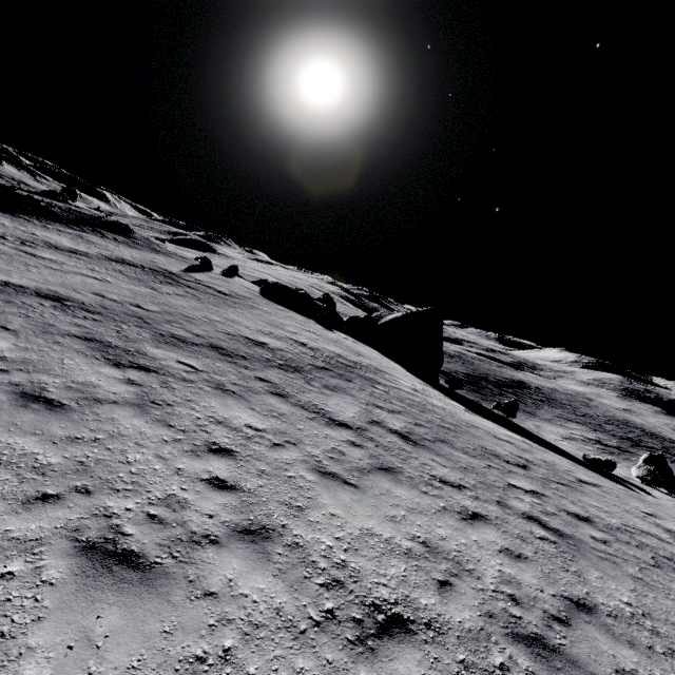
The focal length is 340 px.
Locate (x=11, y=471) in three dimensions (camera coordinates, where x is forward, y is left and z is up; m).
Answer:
(4.61, 4.46, -1.84)

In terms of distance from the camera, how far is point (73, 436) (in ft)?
18.7

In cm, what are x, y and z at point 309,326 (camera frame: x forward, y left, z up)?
(2602, 215, 85)

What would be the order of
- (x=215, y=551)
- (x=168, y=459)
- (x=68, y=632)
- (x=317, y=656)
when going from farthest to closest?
(x=168, y=459)
(x=215, y=551)
(x=317, y=656)
(x=68, y=632)

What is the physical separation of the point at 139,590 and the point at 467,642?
13.7 feet

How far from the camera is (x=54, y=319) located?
1041 centimetres

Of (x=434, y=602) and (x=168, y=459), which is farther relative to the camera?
(x=168, y=459)

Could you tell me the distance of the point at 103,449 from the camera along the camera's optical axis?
564 cm

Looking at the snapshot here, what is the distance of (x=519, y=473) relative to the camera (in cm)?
1109

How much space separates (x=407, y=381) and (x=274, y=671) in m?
18.2

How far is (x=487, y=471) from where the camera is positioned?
33.6ft

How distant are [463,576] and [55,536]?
5915mm

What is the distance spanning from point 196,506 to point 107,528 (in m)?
1.17

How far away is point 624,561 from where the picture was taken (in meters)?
7.81

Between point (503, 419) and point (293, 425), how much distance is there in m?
18.0

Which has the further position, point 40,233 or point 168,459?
point 40,233

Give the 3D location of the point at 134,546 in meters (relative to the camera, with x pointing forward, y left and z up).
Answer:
(4.18, 2.51, -2.59)

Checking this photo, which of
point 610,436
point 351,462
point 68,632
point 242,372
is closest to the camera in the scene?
point 68,632

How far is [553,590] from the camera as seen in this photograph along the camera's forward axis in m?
6.06

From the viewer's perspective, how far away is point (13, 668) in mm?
2799

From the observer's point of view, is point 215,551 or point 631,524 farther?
point 631,524

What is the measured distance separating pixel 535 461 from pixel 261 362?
36.7 feet

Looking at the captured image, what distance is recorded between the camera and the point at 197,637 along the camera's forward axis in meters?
3.46
